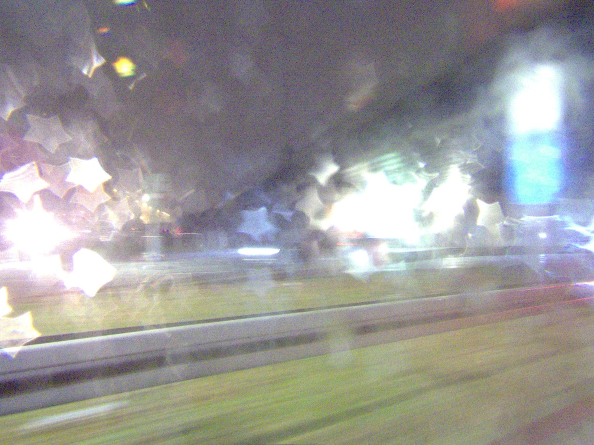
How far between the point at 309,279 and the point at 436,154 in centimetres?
1304

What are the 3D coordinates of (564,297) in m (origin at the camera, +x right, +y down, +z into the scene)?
(3.05, 0.82, 4.24)

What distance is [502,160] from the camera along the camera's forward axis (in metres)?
5.45

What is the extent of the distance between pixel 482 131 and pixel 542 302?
8.60 ft

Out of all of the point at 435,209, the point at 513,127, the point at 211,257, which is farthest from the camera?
the point at 435,209

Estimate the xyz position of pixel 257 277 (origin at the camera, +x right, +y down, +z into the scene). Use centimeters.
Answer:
(-94, 124, 858)

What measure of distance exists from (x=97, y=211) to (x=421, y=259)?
68726 mm

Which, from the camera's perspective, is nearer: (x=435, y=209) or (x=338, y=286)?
(x=338, y=286)

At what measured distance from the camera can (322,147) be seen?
2447 centimetres

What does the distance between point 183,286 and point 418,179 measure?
82.0 feet

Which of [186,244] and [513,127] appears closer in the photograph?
[513,127]

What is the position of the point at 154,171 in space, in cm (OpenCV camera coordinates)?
(-592, -204, 1506)

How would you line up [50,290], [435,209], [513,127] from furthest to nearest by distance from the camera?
[435,209] → [50,290] → [513,127]

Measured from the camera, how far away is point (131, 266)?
1161 cm

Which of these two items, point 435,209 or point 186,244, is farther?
point 435,209

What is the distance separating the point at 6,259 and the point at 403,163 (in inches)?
764

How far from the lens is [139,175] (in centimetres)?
1547

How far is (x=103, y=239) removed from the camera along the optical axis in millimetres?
27200

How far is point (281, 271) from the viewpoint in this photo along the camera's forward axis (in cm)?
899

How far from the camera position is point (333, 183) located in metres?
27.6

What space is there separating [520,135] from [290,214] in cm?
6710

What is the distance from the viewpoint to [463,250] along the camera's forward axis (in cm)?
1252

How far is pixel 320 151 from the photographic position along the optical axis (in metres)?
25.6
